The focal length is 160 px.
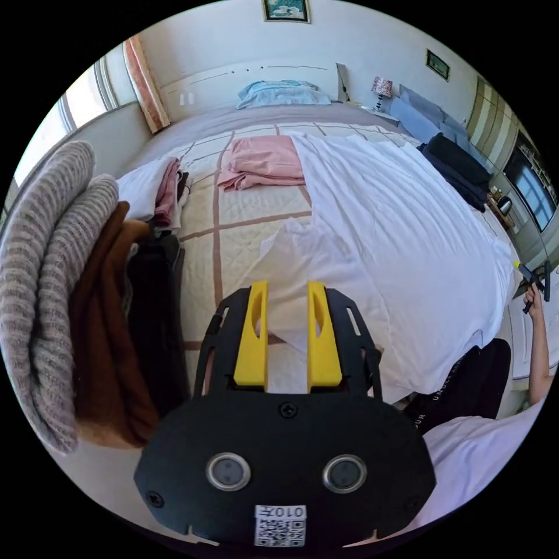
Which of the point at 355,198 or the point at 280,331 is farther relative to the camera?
the point at 355,198

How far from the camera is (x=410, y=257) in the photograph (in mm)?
232

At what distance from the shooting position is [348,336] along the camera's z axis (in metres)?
0.08

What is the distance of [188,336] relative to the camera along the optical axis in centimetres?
20.9

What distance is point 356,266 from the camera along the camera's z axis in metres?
0.23

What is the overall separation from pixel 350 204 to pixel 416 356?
0.944ft

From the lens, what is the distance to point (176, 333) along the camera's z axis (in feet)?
0.65

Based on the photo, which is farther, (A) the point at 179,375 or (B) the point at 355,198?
(B) the point at 355,198

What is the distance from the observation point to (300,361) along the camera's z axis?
0.19m

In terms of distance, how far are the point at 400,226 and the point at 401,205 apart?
0.264 feet

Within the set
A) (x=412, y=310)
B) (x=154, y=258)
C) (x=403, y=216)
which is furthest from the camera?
(x=403, y=216)

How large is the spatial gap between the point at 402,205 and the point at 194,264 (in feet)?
1.47

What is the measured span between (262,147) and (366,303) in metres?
0.45

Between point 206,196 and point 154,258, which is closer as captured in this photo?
point 154,258

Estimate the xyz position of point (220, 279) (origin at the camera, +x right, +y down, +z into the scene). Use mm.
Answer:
(-90, -9, 236)

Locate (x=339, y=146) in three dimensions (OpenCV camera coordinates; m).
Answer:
(0.196, -0.463, 0.408)

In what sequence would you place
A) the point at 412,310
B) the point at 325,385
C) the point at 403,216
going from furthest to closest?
the point at 403,216, the point at 412,310, the point at 325,385

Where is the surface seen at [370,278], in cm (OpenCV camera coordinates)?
(13.3, -1.1, 22.3)

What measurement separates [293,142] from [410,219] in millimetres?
350

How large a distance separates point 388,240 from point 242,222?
26.2cm

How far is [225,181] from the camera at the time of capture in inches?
11.94

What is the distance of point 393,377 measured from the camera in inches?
7.11

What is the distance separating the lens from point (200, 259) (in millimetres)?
255
